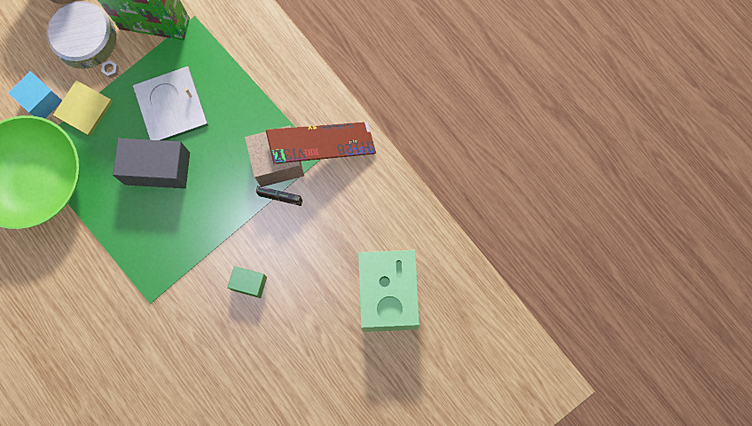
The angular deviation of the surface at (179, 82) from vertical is 89°.
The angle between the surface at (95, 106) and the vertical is 90°.
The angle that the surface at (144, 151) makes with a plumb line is 90°.
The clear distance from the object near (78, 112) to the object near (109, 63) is 2.6 cm.
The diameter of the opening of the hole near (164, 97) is 3.9 cm.
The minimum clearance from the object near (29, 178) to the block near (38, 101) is 0.9 cm.
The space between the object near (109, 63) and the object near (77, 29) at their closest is 0.4 cm.
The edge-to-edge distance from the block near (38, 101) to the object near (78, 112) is 0.5 cm.
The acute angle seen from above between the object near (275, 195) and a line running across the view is 14°.
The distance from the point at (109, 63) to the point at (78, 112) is 7.7 cm.
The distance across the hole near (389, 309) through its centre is 3.1 cm.
